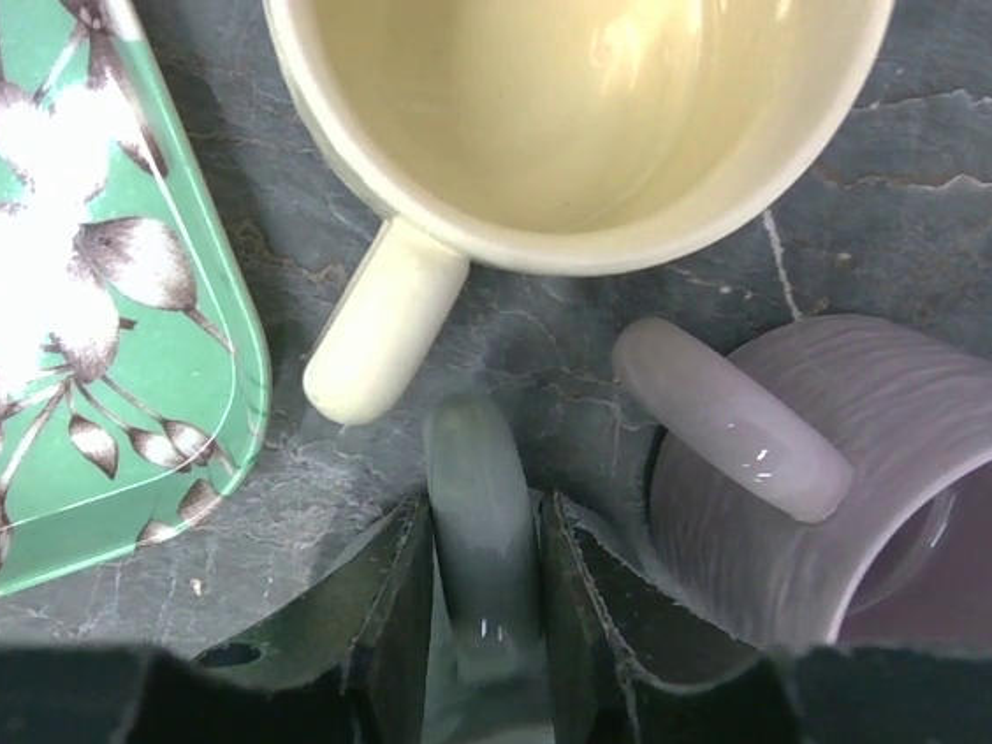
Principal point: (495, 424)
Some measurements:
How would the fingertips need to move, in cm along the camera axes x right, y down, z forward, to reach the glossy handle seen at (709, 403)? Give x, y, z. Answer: [4.2, -2.1, -0.7]
